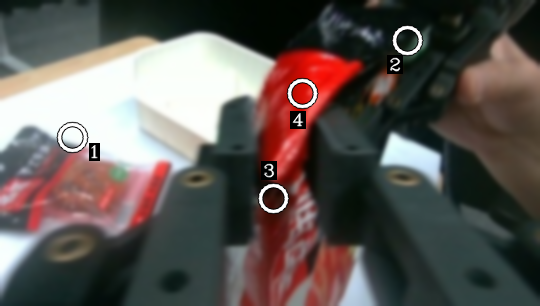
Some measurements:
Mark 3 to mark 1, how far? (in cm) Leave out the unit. 35.4
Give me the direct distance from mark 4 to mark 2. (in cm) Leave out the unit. 5.7
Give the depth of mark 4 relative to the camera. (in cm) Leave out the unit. 10.0
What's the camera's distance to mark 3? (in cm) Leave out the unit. 9.8
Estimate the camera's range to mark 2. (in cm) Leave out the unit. 12.9
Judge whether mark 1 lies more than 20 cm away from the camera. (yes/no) yes
